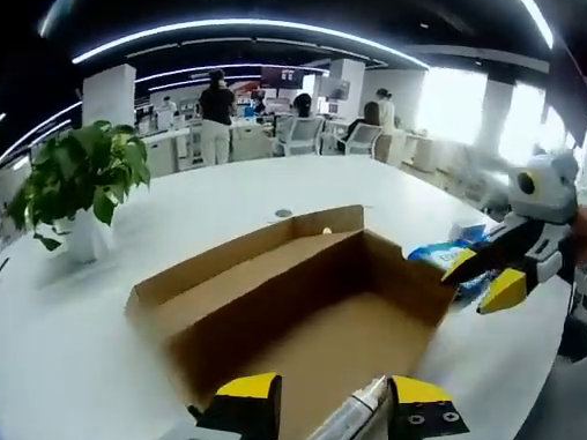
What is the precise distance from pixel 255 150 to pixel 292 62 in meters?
3.805

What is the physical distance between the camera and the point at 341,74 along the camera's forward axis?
15.192 ft

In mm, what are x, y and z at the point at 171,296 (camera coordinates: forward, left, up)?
(309, 180, -100)

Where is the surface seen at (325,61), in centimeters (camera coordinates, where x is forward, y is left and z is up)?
(493.5, -55.7, 384.4)

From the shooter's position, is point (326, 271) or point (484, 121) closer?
point (326, 271)

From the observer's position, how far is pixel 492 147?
3.053m

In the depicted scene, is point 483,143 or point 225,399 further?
point 483,143

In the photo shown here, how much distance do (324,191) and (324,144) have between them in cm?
279.0

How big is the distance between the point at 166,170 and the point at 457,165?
14.793ft

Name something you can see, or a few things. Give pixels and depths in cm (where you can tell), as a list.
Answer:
- white tabletop (58, 357)
- slim silver tube (341, 426): 14.5 cm
- shoe box (289, 311): 27.3 cm

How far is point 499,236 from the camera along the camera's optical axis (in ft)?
0.594

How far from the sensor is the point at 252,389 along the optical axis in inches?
3.00

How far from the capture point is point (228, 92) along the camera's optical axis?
7.354 ft

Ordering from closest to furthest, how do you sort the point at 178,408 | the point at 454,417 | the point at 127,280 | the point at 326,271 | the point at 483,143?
the point at 454,417 < the point at 178,408 < the point at 326,271 < the point at 127,280 < the point at 483,143

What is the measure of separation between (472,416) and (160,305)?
16.43 inches

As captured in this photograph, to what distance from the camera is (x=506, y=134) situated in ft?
9.076

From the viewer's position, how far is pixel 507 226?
0.183 m

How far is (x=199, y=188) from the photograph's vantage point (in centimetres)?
70.8
